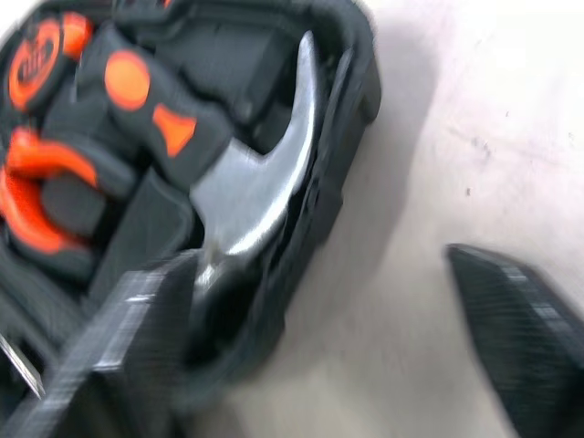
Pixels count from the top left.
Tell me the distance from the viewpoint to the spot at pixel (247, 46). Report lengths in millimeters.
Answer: 117
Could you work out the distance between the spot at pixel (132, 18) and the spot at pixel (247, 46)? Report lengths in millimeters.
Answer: 66
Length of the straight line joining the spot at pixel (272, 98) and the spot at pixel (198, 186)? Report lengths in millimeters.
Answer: 37
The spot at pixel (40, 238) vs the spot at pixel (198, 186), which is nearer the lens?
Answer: spot at pixel (198, 186)
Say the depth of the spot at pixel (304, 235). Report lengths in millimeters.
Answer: 100
